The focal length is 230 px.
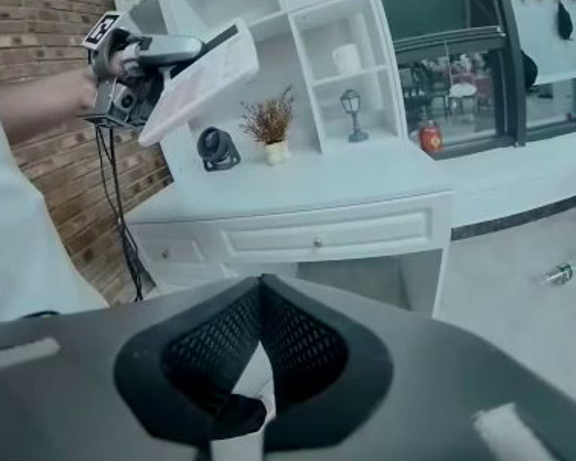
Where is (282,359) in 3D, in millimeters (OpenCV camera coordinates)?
(-2, 59, 103)

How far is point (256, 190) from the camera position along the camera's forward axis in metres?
0.66

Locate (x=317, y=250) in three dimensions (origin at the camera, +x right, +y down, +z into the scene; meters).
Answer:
(0.073, 0.049, 0.578)

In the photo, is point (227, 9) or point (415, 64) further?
point (415, 64)

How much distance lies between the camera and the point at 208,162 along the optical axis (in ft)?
3.18

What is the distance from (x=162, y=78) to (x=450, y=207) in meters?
0.57

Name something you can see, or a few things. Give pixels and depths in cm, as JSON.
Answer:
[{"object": "calculator", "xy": [200, 82], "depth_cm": 14.7}]

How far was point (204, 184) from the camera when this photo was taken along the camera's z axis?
32.86 inches

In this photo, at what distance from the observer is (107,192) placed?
76.6 cm

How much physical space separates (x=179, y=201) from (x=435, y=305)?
885 mm

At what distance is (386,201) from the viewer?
0.47 m

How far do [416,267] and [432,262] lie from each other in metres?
0.22

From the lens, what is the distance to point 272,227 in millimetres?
567

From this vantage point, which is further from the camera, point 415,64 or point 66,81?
point 415,64

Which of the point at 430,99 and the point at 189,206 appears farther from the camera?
the point at 430,99

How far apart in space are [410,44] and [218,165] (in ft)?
4.11

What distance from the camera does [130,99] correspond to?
0.21 meters

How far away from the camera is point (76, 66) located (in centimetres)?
53.3
